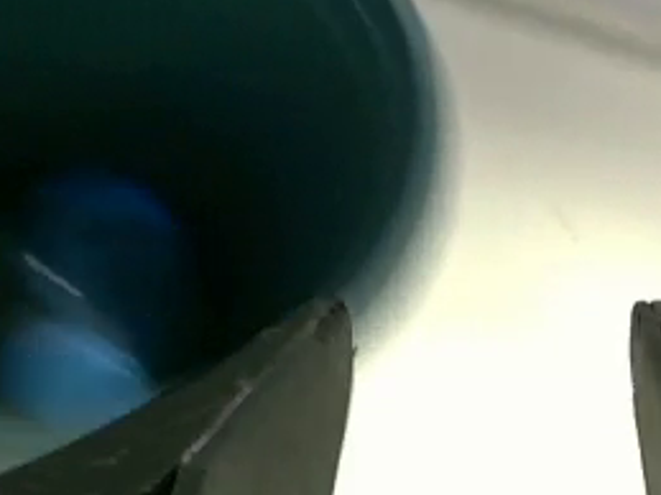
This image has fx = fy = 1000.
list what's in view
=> dark teal rounded object, blurry blue shapes, white surface, two gripper fingers
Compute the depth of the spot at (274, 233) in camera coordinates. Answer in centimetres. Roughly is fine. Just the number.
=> 43
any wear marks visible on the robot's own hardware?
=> Yes, the left gripper finger has pale scuffs along its edge.
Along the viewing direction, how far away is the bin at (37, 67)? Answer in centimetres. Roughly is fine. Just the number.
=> 45
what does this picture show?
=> A blurry close-up of a dark teal rounded object with blue shapes at its lower left, next to a bright white surface, with gripper fingers at the bottom and right edge.
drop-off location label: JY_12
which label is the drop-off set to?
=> JY_12
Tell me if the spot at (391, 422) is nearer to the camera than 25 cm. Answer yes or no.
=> No
